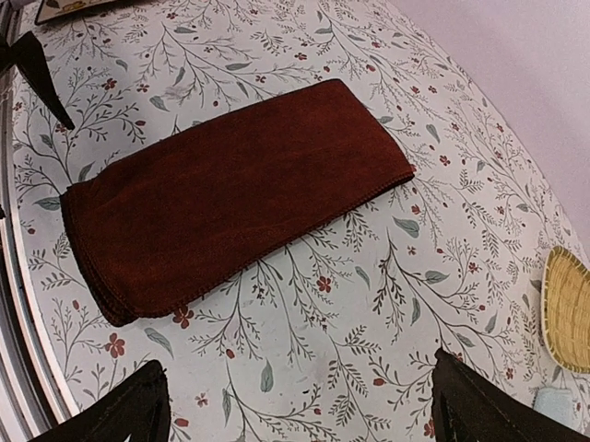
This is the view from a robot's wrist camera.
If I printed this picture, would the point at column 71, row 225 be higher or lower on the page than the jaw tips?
higher

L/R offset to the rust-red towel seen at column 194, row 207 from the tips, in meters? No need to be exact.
left: 0.09

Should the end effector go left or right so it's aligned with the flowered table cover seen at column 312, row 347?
right

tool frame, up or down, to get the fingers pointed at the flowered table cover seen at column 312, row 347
down

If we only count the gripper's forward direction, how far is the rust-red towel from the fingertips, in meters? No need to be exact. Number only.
0.17

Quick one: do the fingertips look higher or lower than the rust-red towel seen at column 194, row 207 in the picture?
lower

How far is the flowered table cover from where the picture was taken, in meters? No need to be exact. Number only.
0.24

